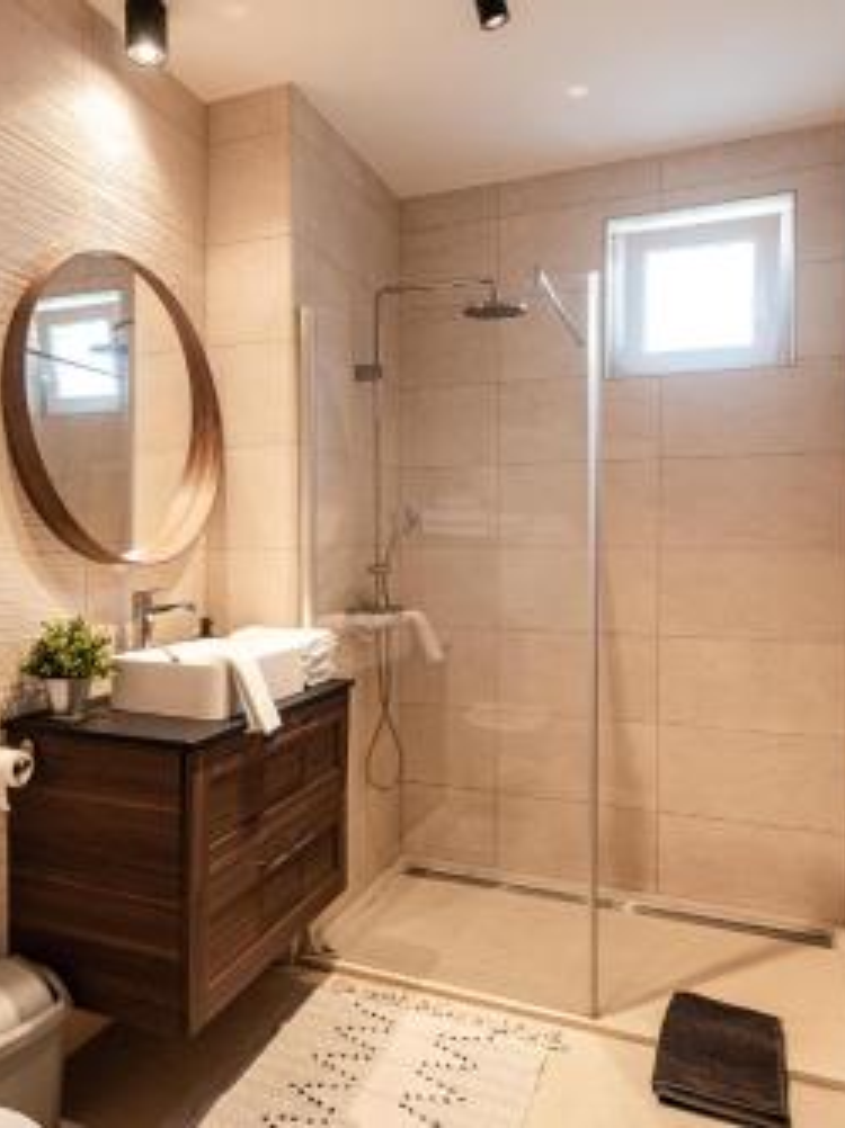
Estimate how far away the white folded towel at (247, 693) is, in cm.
185.9
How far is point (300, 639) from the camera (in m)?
2.29
